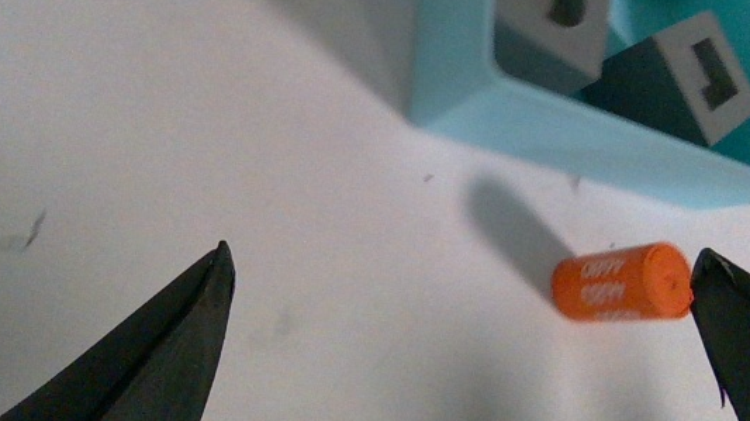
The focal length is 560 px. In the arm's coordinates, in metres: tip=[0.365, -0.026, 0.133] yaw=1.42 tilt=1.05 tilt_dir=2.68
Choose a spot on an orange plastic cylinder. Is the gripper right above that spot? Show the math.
Orange plastic cylinder: pixel (631, 283)
Where the gripper would land: (199, 346)
Offset right in the picture ≈ 0.225 m
Offset up in the picture ≈ 0.042 m
Picture right, in the arm's axes = (cos(yaw), sin(yaw)) = (cos(1.42), sin(1.42)) = (0.150, 0.989)
Picture up, in the arm's axes = (-sin(yaw), cos(yaw)) = (-0.989, 0.150)
Move = offset right × picture right + offset up × picture up = 0.225 × (0.150, 0.989) + 0.042 × (-0.989, 0.150) = (-0.008, 0.229) m
New position = tip + move = (0.365, -0.026) + (-0.008, 0.229) = (0.357, 0.203) m
Length of the move = √((-0.008)² + 0.229²) = 0.229 m
Lined up (within 0.02 m)? 0.229 ≥ 0.02, so no
